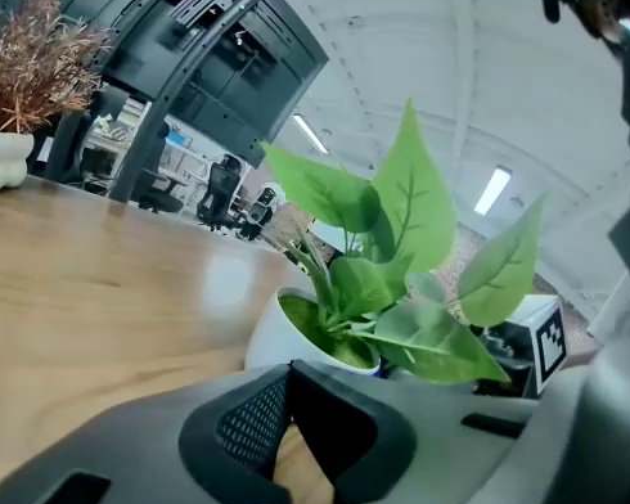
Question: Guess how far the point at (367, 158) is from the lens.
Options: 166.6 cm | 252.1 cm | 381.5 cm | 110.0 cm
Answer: 381.5 cm

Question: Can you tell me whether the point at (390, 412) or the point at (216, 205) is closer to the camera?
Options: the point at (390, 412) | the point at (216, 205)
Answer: the point at (390, 412)

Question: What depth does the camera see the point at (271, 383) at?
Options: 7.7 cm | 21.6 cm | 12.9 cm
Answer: 7.7 cm

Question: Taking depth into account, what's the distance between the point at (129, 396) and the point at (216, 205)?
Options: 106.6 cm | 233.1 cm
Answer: 233.1 cm

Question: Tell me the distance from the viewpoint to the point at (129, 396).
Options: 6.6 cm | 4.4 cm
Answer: 6.6 cm

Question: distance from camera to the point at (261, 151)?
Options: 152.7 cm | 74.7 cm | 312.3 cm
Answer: 74.7 cm

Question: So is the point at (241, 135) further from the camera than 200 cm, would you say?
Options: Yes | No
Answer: No

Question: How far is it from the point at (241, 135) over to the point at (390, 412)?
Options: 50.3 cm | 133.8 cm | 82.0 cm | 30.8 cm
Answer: 82.0 cm

